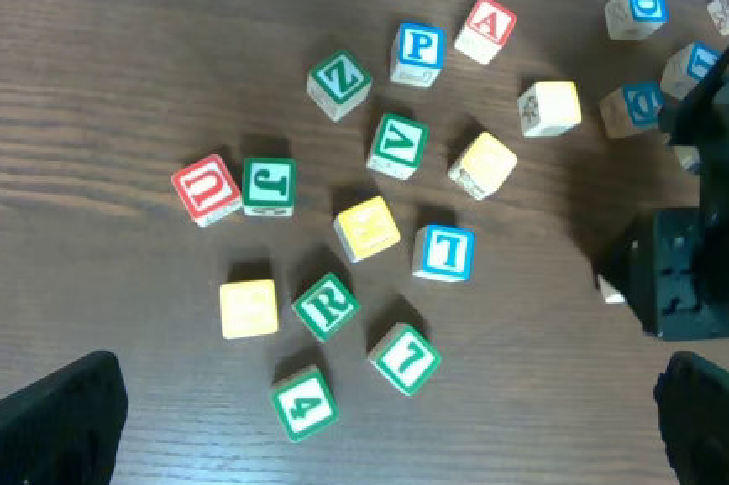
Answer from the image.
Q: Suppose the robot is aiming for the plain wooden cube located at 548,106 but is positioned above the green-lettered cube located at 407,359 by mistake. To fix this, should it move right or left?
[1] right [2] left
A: 1
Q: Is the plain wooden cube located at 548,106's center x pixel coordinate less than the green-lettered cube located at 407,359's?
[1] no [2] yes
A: 1
